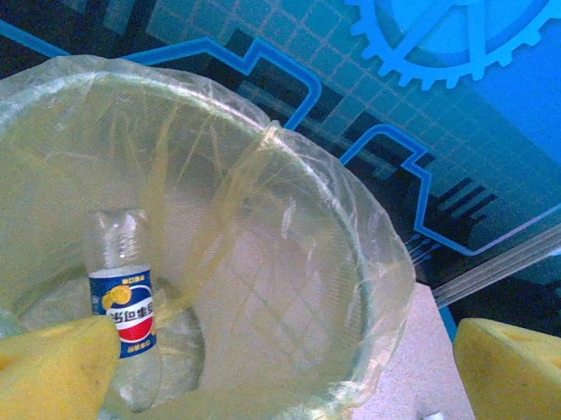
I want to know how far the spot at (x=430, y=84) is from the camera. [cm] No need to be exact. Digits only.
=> 48
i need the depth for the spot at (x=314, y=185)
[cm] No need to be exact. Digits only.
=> 31
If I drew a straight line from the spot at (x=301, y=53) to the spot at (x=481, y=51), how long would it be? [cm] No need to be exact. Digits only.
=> 24
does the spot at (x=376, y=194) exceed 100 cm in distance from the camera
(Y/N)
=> N.
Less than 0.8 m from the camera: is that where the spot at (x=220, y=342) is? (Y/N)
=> Y.
